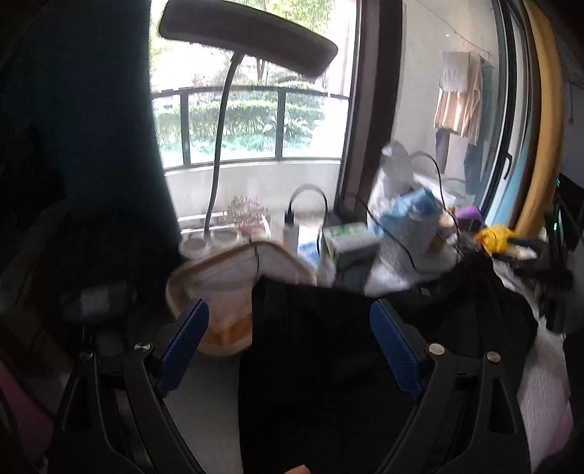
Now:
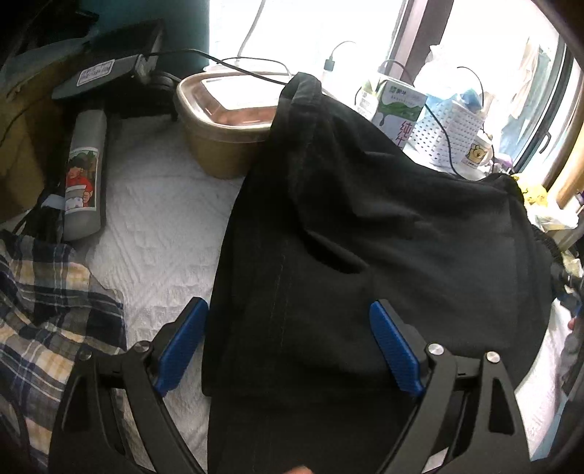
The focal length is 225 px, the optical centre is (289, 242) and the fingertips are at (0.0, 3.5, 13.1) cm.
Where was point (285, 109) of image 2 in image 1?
[260, 323]
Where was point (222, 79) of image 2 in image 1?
[200, 276]
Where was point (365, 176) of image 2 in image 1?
[334, 343]
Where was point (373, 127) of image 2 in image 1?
[335, 291]
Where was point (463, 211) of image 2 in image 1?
[428, 325]
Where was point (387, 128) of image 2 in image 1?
[348, 279]
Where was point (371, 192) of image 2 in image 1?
[341, 355]
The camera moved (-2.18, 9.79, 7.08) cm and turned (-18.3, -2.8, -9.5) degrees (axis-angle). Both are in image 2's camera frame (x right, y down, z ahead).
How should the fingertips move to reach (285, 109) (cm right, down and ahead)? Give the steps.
Same point in image 1: (260, 323)
Lens distortion: too large to triangulate
Estimated depth: about 14.2 cm
Right of the camera: about -0.3 cm
Down from the camera: about -9.5 cm
Offset = (right, down, depth) - fingertips = (-0.3, -9.5, 14.2) - (0.0, 3.5, 13.1) = (-0.3, -13.0, 1.1) cm
Would the fingertips close on that exact spot? no
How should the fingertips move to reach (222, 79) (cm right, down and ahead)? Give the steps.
Same point in image 1: (200, 276)
Lens distortion: too large to triangulate
Estimated depth: about 16.1 cm
Right of the camera: about -6.2 cm
Down from the camera: about -15.1 cm
Offset = (right, down, depth) - fingertips = (-6.2, -15.1, 16.1) - (0.0, 3.5, 13.1) = (-6.2, -18.6, 3.0) cm
Would the fingertips close on that exact spot? no
